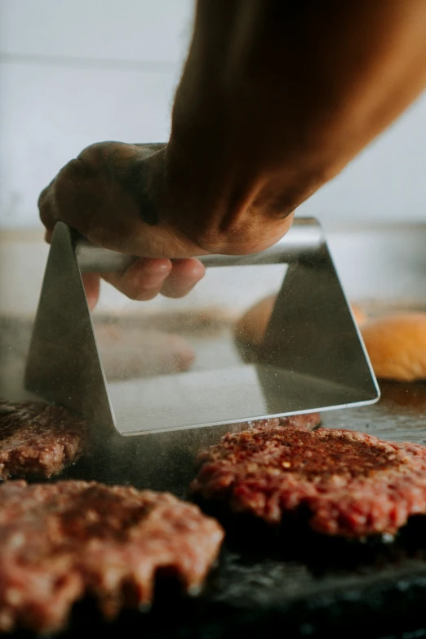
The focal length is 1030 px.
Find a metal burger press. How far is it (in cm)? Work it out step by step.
Position in the image: (219, 394)
Endpoints: (30, 350), (363, 345)
Apparent size = √((363 - 30)² + (350 - 345)²) = 333 px
Real size ≈ 15.5 cm
Depth = focal length · real size / apparent size = 1030 · 15.5 / 333 = 47.9 cm
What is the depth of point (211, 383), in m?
0.487
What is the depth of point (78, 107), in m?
0.494
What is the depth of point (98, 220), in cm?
46.0
